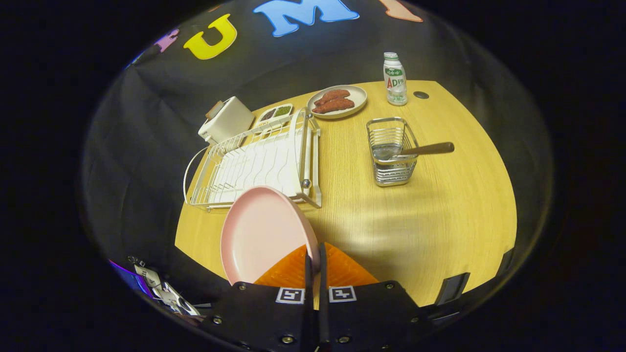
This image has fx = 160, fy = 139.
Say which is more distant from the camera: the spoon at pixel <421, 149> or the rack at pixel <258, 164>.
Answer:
rack
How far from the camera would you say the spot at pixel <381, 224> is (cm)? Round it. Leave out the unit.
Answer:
25
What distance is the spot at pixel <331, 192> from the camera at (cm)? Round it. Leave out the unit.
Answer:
32
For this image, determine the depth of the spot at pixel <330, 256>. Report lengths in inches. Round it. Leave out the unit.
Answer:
4
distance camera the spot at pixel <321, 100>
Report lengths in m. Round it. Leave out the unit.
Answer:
0.48
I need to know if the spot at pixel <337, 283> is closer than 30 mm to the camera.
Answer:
no
